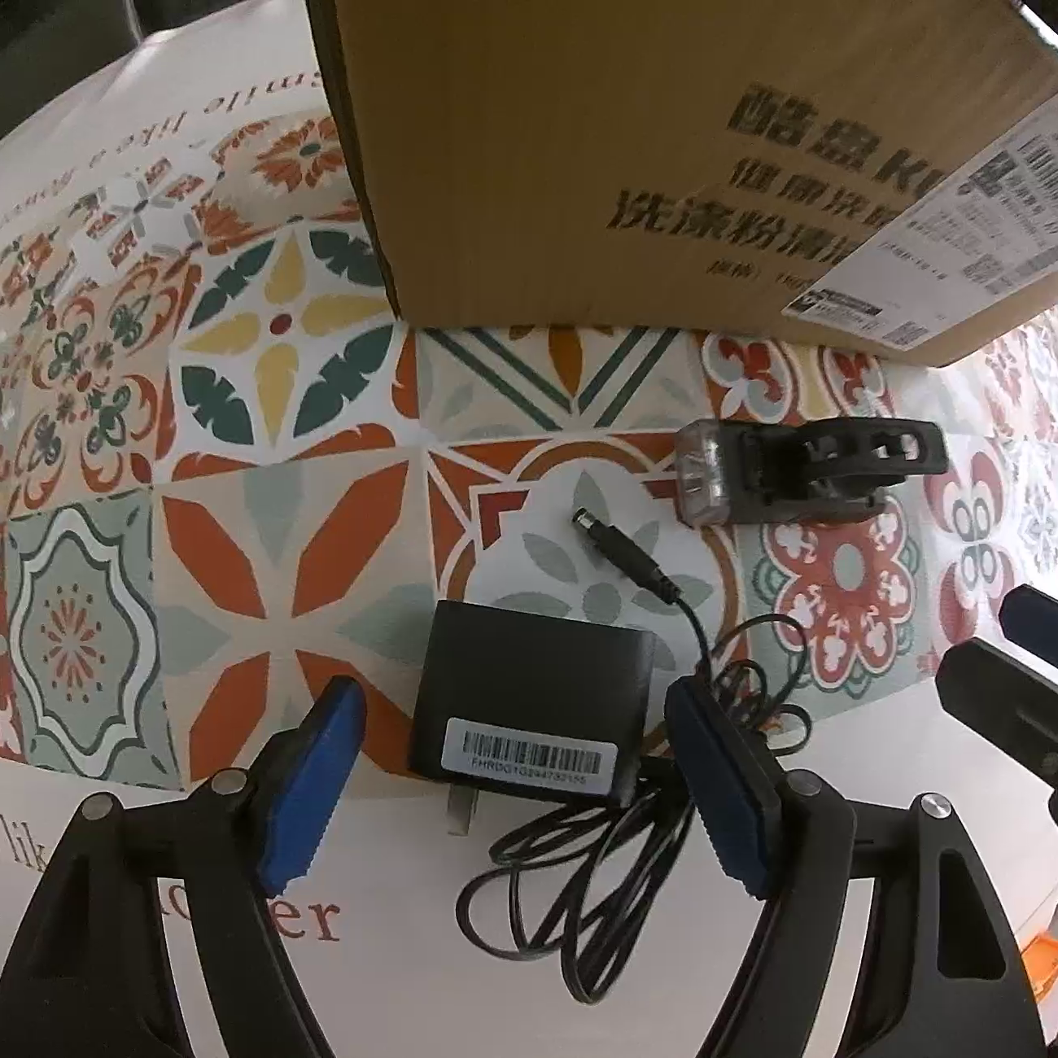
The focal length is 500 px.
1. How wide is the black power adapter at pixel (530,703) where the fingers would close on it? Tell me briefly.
Measured across, the black power adapter at pixel (530,703) comes to 5.0 centimeters.
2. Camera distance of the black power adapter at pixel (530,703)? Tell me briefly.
The black power adapter at pixel (530,703) appears at a camera distance of 10.4 centimeters.
